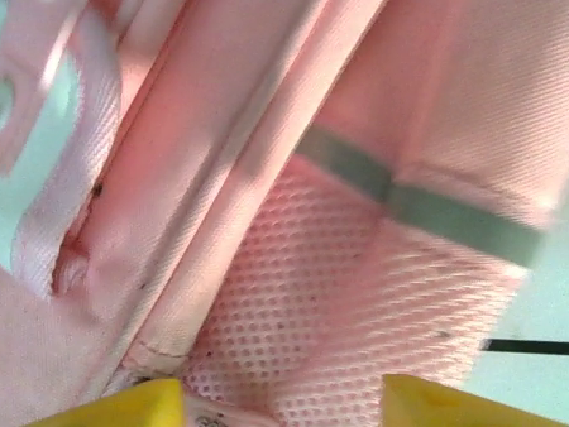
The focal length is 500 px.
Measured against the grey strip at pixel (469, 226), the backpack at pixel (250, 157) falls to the left in the image.
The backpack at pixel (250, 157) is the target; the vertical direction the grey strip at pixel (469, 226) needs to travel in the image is up.
